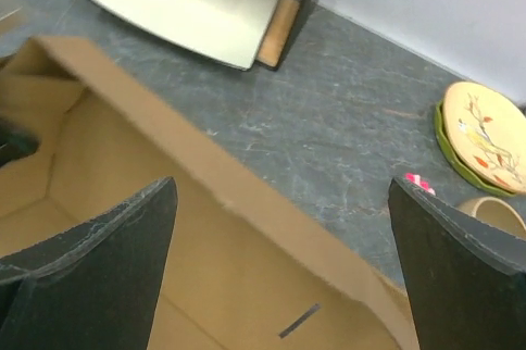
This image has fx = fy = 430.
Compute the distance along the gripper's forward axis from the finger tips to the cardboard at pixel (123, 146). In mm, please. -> Roughly 120 millimeters.
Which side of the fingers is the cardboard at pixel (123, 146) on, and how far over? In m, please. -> 0.122 meters to the left.
